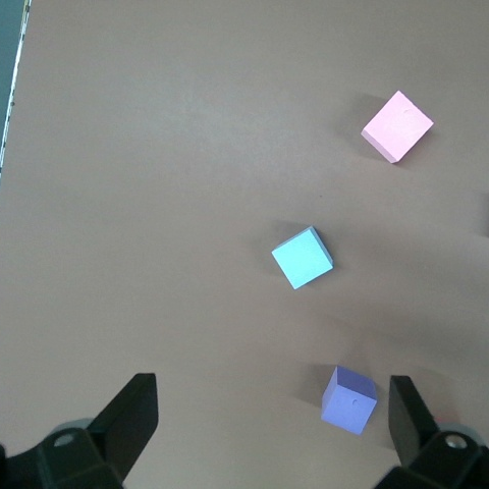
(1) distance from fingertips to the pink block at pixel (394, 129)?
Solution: 411 mm
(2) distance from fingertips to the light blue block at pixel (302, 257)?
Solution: 365 mm
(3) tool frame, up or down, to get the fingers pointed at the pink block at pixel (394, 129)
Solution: up
